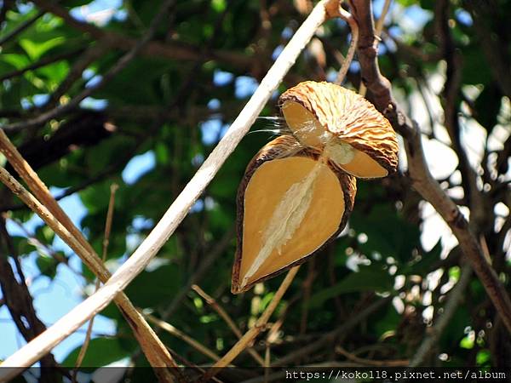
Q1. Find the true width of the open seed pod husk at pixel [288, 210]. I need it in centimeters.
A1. 5.2cm.

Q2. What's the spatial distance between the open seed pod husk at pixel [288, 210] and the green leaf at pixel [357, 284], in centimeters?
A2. 26.0cm.

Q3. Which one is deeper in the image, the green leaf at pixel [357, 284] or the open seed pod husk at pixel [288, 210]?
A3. The green leaf.

